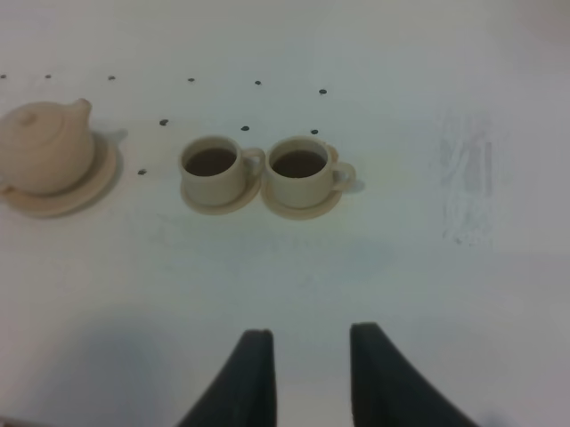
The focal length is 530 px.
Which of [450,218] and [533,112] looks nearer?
[450,218]

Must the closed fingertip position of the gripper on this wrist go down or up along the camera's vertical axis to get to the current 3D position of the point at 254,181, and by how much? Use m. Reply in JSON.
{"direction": "up", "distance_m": 0.059}

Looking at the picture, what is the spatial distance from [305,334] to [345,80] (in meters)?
0.275

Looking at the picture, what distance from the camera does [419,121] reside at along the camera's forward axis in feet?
1.566

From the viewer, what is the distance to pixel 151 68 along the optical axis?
57.5 centimetres

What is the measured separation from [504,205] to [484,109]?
112 mm

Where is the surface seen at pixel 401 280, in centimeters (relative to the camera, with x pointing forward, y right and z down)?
(37.6, 8.3, 4.5)

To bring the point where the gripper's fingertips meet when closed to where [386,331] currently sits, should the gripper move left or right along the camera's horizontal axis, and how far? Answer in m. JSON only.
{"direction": "right", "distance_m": 0.063}

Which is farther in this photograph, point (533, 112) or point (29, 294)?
point (533, 112)

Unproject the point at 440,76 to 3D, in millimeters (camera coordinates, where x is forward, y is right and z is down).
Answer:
(514, 149, -134)

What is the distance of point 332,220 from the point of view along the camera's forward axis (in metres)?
0.417

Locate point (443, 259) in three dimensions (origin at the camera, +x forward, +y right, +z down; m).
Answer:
(0.383, 0.114, 0.030)

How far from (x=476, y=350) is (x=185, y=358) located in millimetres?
186

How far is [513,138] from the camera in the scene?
0.451m

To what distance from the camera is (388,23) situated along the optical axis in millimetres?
579

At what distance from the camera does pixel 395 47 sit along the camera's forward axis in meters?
0.551

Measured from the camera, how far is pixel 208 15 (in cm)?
63.2

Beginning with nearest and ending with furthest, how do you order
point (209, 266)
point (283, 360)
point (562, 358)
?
point (562, 358) < point (283, 360) < point (209, 266)

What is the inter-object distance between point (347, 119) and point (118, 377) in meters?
0.405

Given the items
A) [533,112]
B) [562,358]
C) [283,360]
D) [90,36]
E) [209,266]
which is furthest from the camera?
[90,36]

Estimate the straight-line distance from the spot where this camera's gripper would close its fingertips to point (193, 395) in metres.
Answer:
0.243

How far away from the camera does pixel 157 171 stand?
47.5cm

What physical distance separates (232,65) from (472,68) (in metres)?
0.239

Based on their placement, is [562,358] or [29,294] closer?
[562,358]

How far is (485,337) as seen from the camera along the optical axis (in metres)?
0.343

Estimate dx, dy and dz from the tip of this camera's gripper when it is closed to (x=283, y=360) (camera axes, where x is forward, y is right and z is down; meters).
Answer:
(0.228, -0.004, 0.062)

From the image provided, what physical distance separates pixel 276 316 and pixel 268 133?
0.618 ft
